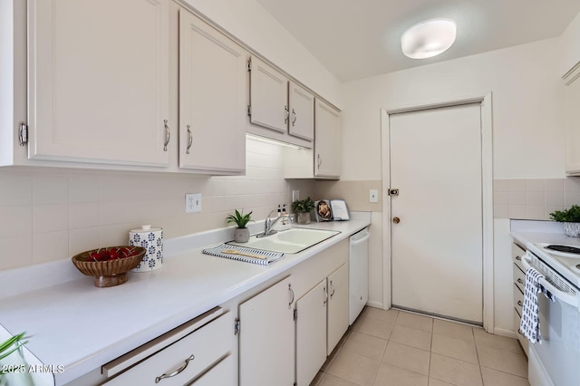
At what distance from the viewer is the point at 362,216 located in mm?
2762

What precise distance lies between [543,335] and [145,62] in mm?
2253

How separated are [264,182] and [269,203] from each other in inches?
7.2

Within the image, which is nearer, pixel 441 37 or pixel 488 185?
pixel 441 37

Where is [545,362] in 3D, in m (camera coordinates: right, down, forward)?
(1.30, 0.87, 1.38)

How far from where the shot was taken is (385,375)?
1.76m

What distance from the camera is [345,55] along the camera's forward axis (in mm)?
2303

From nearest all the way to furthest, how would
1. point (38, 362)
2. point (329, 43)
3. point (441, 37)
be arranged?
point (38, 362)
point (441, 37)
point (329, 43)

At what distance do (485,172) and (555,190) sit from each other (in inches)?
17.7

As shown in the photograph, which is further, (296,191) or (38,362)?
(296,191)

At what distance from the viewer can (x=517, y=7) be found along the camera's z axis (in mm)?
1691

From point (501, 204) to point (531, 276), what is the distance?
3.17 ft

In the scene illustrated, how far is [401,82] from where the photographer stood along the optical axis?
2.58m

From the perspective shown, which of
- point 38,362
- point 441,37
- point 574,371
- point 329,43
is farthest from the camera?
point 329,43

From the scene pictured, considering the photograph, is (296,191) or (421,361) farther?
(296,191)

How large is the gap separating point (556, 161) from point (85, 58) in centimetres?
291

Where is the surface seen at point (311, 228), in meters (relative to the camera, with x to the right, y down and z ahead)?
(0.18, 0.30, 2.26)

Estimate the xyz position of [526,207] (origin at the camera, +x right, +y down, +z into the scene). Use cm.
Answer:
(184, 11, 211)

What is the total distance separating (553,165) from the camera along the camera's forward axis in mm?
2039

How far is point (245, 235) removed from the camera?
5.71ft

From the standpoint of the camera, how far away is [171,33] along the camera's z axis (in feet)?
3.75

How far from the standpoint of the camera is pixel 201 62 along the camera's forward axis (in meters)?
1.26

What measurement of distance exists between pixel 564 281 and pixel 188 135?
1783 millimetres
